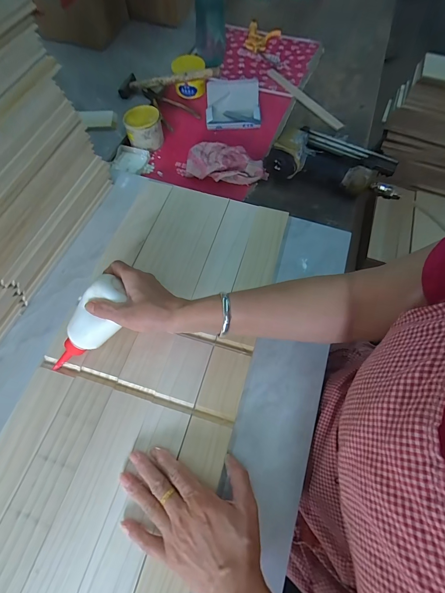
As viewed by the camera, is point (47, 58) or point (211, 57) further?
point (211, 57)

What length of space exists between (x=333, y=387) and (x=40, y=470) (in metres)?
0.395

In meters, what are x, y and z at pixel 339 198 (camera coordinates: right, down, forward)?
(0.227, -0.191, 0.555)

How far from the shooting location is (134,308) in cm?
34.2

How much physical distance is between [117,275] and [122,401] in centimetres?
17.2

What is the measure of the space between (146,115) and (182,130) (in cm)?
10.3

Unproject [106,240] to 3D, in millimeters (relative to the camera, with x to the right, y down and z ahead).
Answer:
(-208, -101, 512)

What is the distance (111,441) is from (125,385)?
2.77 inches

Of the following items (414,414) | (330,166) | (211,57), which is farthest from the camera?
(211,57)

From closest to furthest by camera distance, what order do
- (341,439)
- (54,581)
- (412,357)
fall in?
(412,357) → (341,439) → (54,581)

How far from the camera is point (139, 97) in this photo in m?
0.720

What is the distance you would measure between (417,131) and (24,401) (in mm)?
1042

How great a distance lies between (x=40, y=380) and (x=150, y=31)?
96.8 centimetres

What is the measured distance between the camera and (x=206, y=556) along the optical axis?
0.940 feet

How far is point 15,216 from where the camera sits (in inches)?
16.07

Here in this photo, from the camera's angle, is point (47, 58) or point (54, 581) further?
point (47, 58)

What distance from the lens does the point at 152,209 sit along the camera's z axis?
1.774 ft

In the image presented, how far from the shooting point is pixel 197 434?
376mm

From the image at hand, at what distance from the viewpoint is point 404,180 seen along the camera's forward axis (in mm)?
885

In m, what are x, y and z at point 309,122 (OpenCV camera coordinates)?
(0.212, -0.425, 0.697)

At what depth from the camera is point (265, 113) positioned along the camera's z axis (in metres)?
0.710

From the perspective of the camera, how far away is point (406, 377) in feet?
0.622

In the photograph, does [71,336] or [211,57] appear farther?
[211,57]
